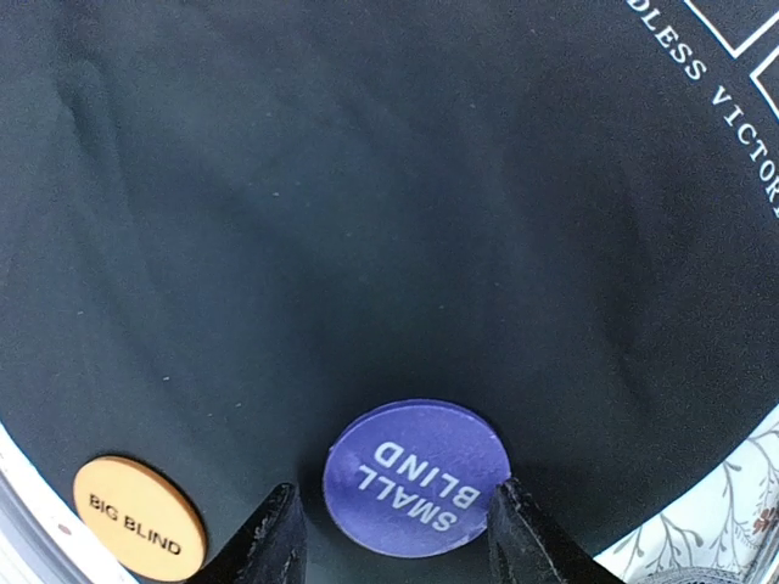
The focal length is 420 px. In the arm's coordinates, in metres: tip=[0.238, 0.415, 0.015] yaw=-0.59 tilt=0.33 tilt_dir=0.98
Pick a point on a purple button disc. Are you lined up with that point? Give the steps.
Purple button disc: pixel (415, 471)
Going straight down, the gripper lands at: (397, 501)
Gap right in the picture ~ 0.005 m
Gap up in the picture ~ 0.011 m
Picture right, in the arm's axes = (cos(yaw), sin(yaw)) = (cos(-0.59), sin(-0.59)) = (0.831, -0.556)
Picture up, in the arm's axes = (-sin(yaw), cos(yaw)) = (0.556, 0.831)
Move = gap right * picture right + gap up * picture up = 0.005 * (0.831, -0.556) + 0.011 * (0.556, 0.831) = (0.010, 0.006) m
Target = tip + move = (0.238, 0.415) + (0.010, 0.006) = (0.248, 0.421) m
Length of the move = sqrt(0.010**2 + 0.006**2) = 0.012 m
Lined up (within 0.02 m)? 0.012 < 0.02, so yes
